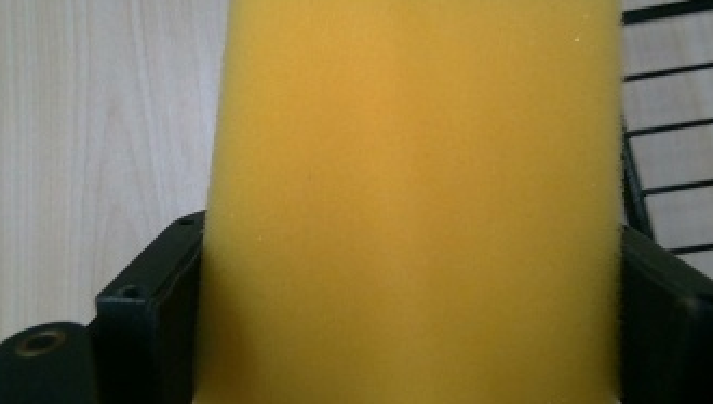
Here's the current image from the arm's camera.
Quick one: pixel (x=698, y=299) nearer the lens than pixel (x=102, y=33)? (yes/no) Yes.
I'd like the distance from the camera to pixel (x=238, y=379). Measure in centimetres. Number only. 7.3
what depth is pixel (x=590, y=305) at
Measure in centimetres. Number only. 7.4
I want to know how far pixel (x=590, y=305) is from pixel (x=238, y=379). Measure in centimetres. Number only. 5.6
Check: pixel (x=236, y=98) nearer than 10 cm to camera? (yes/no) Yes.
